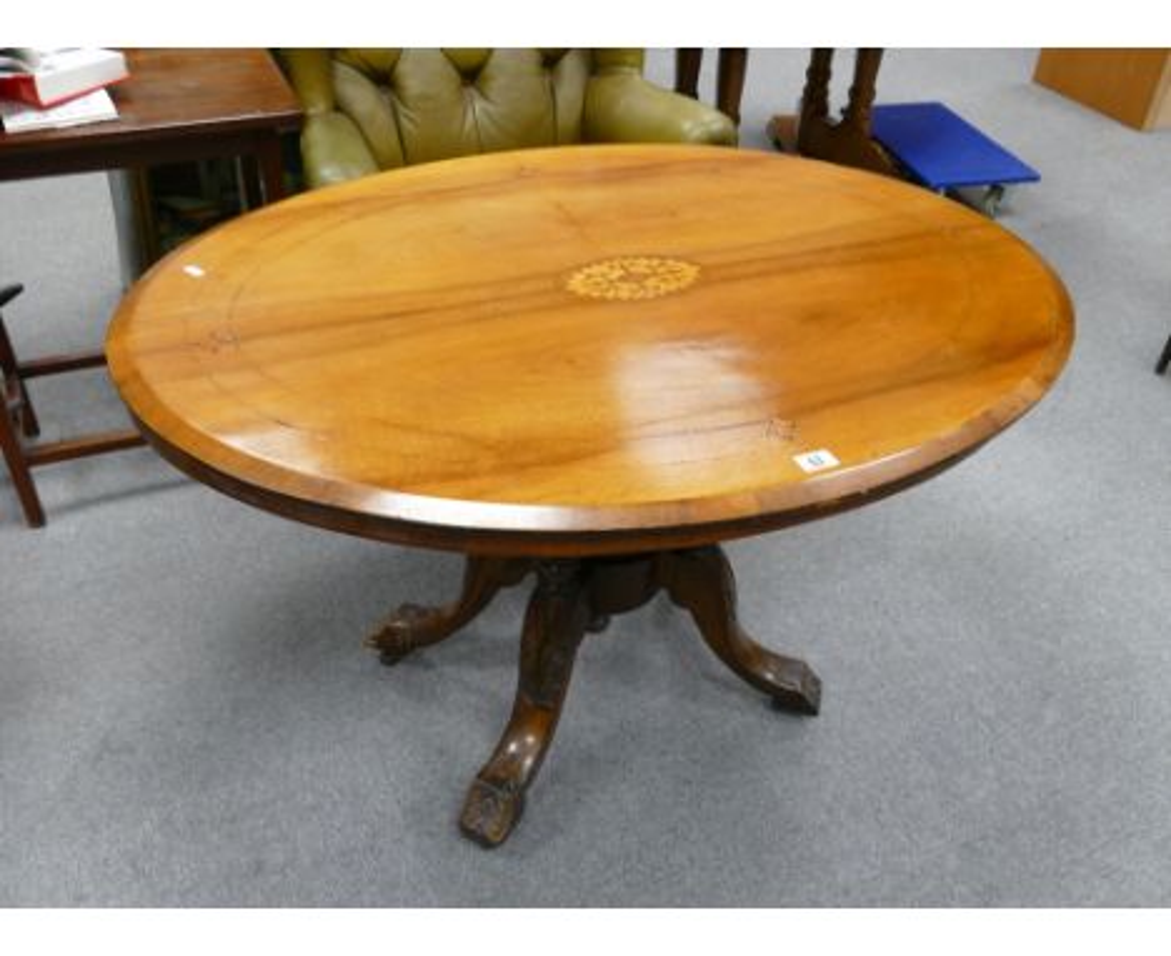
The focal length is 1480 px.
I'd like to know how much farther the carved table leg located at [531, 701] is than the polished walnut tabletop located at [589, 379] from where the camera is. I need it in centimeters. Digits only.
40
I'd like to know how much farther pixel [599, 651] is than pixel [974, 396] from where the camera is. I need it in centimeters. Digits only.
69
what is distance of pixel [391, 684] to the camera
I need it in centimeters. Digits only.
231
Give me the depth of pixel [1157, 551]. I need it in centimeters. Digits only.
260
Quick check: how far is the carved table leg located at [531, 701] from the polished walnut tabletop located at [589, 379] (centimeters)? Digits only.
60
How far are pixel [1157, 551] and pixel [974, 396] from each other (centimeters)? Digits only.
109
